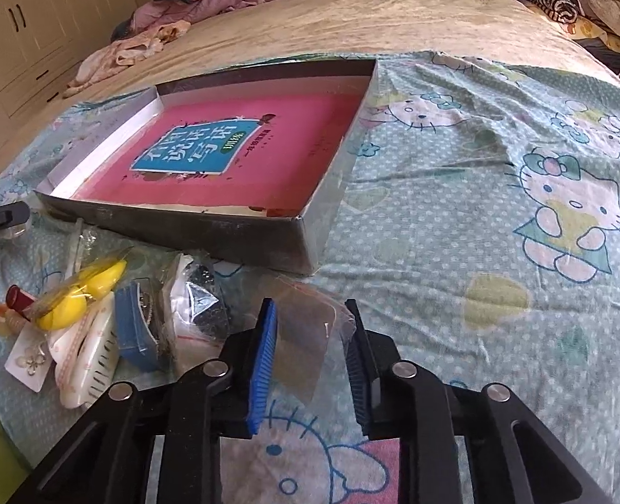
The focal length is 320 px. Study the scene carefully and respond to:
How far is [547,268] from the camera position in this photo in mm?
130

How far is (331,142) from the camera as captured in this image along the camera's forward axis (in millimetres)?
232

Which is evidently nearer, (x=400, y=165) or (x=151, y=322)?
(x=151, y=322)

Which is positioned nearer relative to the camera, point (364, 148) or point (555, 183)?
point (555, 183)

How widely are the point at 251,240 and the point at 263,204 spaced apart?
0.054 metres

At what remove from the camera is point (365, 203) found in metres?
0.188

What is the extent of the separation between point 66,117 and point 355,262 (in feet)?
2.357

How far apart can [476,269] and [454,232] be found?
2.6 centimetres

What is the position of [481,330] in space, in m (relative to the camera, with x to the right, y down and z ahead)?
(0.077, 0.037, 0.125)

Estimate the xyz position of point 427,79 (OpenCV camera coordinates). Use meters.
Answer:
(0.128, -0.185, 0.288)

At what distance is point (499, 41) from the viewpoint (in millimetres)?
389

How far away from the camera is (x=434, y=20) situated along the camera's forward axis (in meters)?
0.501

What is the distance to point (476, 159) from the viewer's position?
18.6cm

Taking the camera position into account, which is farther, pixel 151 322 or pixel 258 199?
pixel 258 199

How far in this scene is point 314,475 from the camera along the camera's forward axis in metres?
0.106

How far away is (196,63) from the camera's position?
49.8cm

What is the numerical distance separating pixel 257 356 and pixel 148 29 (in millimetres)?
1605
